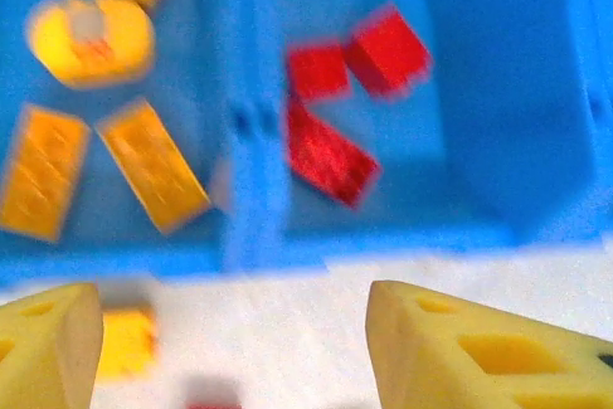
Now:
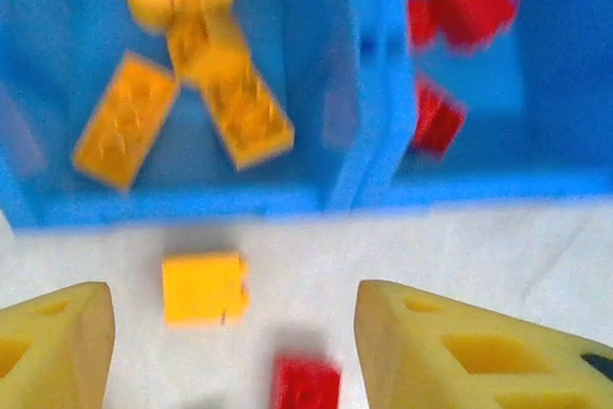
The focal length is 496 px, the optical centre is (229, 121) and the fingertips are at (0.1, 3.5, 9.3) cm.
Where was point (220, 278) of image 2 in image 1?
[128, 333]
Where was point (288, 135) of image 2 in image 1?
[204, 195]
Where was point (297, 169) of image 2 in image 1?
[207, 227]
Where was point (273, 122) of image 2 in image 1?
[184, 181]
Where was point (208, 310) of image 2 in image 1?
[117, 364]
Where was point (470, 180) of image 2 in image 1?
[369, 237]
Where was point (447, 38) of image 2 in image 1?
[363, 87]
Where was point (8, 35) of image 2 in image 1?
out of view
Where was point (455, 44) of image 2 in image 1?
[371, 93]
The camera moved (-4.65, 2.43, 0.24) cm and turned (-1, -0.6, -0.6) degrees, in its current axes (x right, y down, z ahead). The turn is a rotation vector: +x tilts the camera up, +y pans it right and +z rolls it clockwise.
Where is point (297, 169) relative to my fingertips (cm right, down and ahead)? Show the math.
Match in image 1: (207, 227)
Lens distortion: small
Corrected for the turn = (207, 227) rotated by (1, 0.6, 0.6) degrees = (211, 218)
Shift in x = 211 - 297 = -86 px
Pixels from centre = 211 - 229 = -18 px
Depth = (focal length × move right - pixels from centre × move ahead) / shift = (496 × (-4.65) - (-18) × 0.24) / (-86) = (-2306.4 - (-4.32)) / (-86) = -2302.08 / (-86) = 26.8 cm
Right of the camera = (x - centre x) × depth / focal length = (297 - 229) × 26.8 / 496 = 3.7 cm
Down from the camera = (y - centre y) × depth / focal length = (169 - 121) × 26.8 / 496 = 2.6 cm
Offset = (right, down, depth) - fingertips = (3.7, 2.6, 26.8) - (0.1, 3.5, 9.3) = (3.6, -0.9, 17.5) cm
If I closed now, would that point be between the fingertips? no
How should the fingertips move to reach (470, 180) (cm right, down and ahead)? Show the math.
Match in image 1: (369, 237)
Lens distortion: small
Corrected for the turn = (369, 237) rotated by (1, 0.6, 0.6) degrees = (373, 230)
Shift in x = 373 - 470 = -97 px
Pixels from centre = 373 - 229 = 144 px
Depth = (focal length × move right - pixels from centre × move ahead) / shift = (496 × (-4.65) - 144 × 0.24) / (-97) = (-2306.4 - 34.56) / (-97) = -2340.96 / (-97) = 24.1 cm
Right of the camera = (x - centre x) × depth / focal length = (470 - 229) × 24.1 / 496 = 11.7 cm
Down from the camera = (y - centre y) × depth / focal length = (180 - 121) × 24.1 / 496 = 2.9 cm
Offset = (right, down, depth) - fingertips = (11.7, 2.9, 24.1) - (0.1, 3.5, 9.3) = (11.6, -0.6, 14.8) cm
If I closed now, would that point be between the fingertips? no
